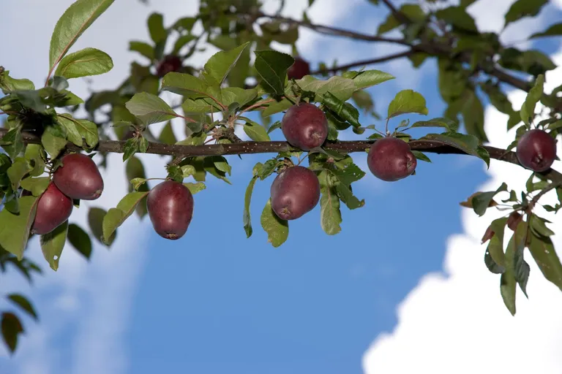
(1) Distance from camera: which is greater, the ripe red apple at pixel x=170, y=209 or the small twig at pixel x=365, y=62?
Solution: The small twig
(2) The surface at x=306, y=180 is how far from the camera in centimetres?
Solution: 77.5 cm
(3) What depth would a depth sensor at the camera report for the leaf with holes at pixel x=274, y=226 in centimetres?
Solution: 85.2 cm
